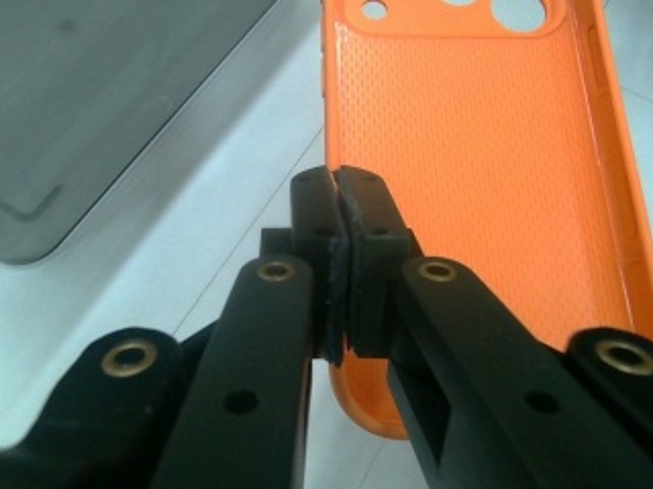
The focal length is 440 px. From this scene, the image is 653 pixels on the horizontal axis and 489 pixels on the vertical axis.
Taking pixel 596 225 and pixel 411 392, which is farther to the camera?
pixel 596 225

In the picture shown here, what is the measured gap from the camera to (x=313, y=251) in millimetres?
81

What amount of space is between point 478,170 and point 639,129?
0.581 feet

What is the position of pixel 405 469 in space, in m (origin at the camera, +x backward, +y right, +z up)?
(-0.166, 0.029, -0.084)

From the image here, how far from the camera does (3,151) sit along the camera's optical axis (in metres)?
0.13

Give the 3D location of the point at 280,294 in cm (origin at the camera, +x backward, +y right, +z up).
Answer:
(-7.0, -0.7, -0.8)

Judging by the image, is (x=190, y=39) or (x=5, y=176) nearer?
(x=5, y=176)

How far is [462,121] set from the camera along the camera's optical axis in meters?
0.11

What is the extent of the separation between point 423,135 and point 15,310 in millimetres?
171

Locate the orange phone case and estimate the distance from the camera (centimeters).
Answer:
(482,153), 11.1 centimeters

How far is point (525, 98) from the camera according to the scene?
115 mm

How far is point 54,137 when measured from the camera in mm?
153

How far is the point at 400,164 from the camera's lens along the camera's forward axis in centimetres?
11.1

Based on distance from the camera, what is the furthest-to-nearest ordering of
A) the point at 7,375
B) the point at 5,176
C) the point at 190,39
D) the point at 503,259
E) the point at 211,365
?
1. the point at 190,39
2. the point at 7,375
3. the point at 5,176
4. the point at 503,259
5. the point at 211,365

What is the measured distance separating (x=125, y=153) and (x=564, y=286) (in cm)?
17.9

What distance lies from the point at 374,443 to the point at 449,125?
0.12 meters

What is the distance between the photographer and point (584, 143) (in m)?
0.11

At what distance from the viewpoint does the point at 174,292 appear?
0.18 meters
